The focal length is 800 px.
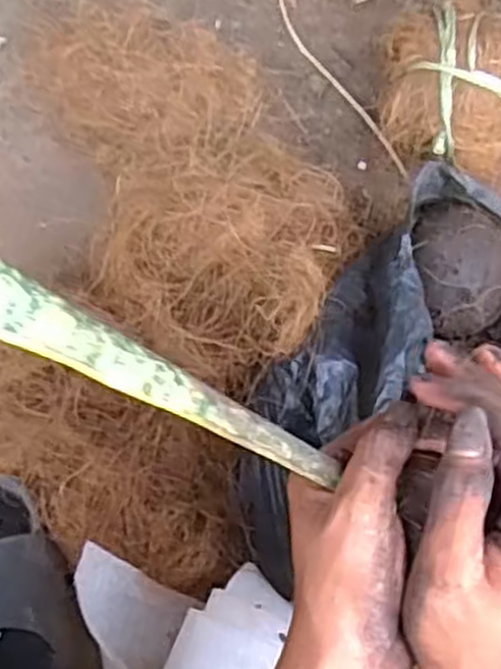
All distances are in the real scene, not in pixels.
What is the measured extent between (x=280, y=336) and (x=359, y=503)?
0.219m

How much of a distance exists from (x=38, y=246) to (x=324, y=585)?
476 mm

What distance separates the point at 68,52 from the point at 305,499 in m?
0.503

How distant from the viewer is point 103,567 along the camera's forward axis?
53.3cm

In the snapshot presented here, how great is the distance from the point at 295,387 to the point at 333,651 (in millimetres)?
226

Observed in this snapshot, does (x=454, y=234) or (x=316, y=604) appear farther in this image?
(x=454, y=234)

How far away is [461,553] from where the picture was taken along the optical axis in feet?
0.869

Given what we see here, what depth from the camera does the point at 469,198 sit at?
0.571 meters

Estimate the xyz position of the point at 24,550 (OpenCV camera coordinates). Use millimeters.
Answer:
(-152, 147, 546)

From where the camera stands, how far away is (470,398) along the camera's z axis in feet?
0.959

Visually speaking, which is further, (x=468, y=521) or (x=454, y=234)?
(x=454, y=234)

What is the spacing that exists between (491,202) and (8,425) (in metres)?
0.369

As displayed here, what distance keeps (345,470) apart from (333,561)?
0.036 m

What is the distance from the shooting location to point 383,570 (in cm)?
27.9

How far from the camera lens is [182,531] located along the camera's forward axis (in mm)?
539

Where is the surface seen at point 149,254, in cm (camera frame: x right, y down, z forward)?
(-6.2, -4.8, 52.0)

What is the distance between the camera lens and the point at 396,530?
28.4 centimetres

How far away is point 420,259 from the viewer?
1.795 feet

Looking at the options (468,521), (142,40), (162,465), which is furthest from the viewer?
(142,40)

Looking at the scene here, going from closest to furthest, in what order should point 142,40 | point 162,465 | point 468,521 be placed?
point 468,521 < point 162,465 < point 142,40

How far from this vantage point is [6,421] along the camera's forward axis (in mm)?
559

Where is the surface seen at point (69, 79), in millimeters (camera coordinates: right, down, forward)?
(-143, -202, 692)
